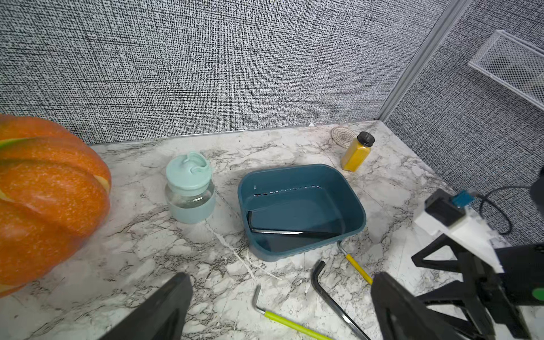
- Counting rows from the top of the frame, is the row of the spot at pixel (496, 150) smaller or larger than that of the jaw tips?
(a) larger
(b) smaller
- b
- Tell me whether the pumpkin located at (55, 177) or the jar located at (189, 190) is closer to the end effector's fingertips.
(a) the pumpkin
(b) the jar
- b
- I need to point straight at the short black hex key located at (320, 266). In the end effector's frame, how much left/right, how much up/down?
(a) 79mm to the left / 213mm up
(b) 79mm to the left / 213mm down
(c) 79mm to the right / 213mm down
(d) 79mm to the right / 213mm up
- c
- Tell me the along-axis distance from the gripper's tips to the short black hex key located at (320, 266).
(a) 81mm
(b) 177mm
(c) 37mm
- b
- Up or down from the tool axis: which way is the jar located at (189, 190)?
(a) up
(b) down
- b
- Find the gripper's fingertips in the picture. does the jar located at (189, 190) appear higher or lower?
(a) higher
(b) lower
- a
